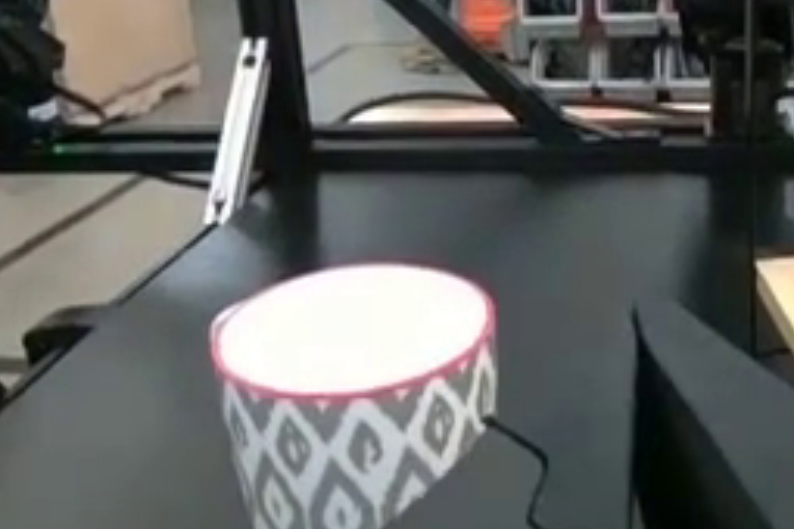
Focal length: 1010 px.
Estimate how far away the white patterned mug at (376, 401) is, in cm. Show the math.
Physical size: about 7.5 cm
Endpoints: (229, 428), (493, 380)
Size in pixels = sqrt((493 - 229)^2 + (428 - 380)^2) = 268 px
Distance from the camera = focal length * physical size / size in pixels = 1010 * 7.5 / 268 = 28.3 cm
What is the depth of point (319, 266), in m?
0.61
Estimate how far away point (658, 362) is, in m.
0.09
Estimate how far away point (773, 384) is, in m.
0.08
